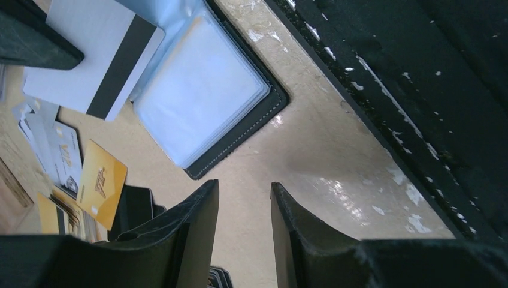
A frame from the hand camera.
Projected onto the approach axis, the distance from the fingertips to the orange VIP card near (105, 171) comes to 69 millimetres.
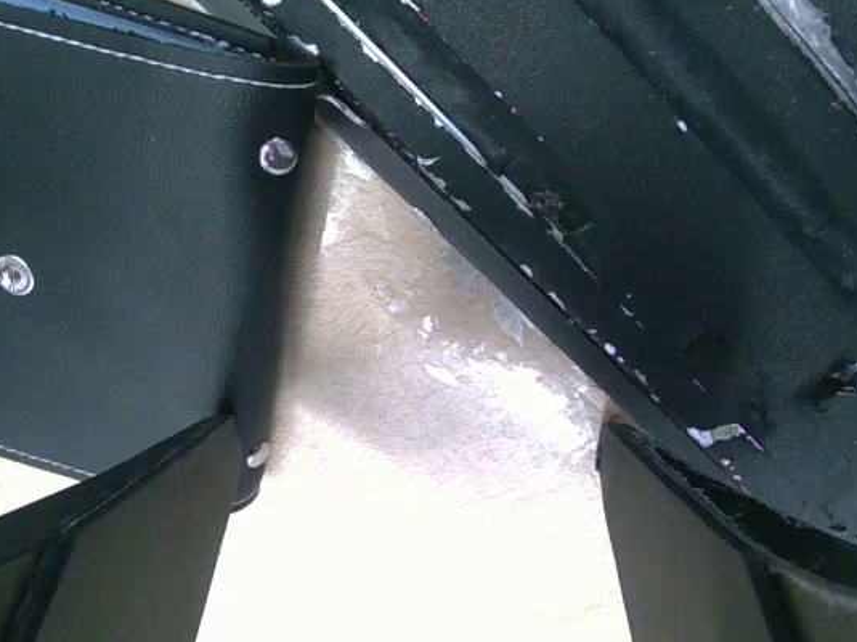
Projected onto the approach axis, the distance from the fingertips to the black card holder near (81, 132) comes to 29 millimetres.
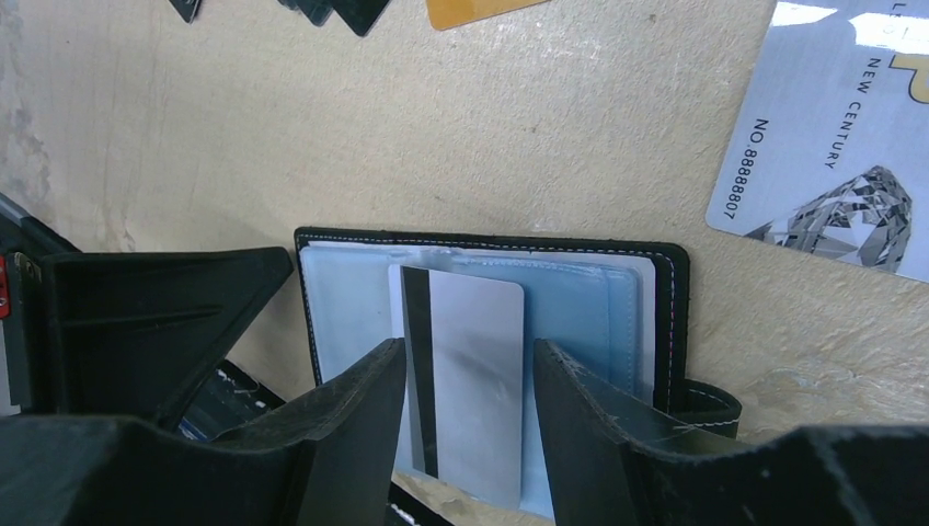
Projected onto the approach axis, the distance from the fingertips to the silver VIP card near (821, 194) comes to 6 millimetres.
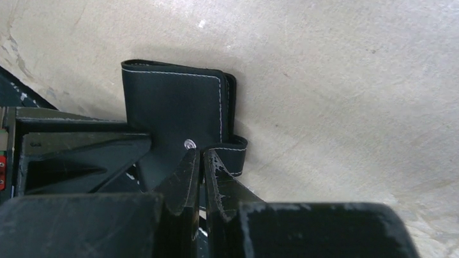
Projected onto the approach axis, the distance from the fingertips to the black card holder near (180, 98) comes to 40 millimetres.
